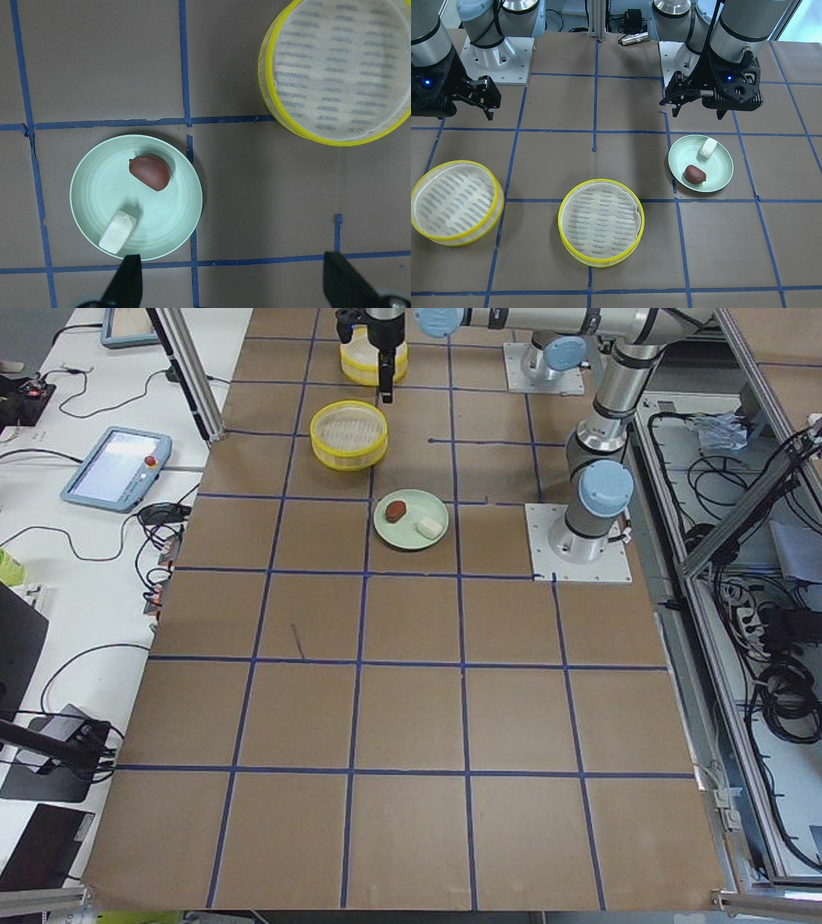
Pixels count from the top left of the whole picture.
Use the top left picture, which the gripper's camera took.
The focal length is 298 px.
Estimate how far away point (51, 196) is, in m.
0.476
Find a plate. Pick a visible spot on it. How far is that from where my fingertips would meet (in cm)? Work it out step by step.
Where the fingertips would meet: at (230, 261), depth ≈ 16.0 cm
Plate: at (174, 212), depth ≈ 48.2 cm
Forward = object depth − fingertip depth = 48.2 − 16.0 = 32.2 cm
Right of the fingertips ≈ -6.6 cm
Down from the fingertips ≈ 3.6 cm
Total distance = √(forward² + right² + down²) = √(32.2² + (-6.6)² + 3.6²) = 33.1 cm
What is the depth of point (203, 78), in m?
0.450
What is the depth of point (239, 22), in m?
0.438
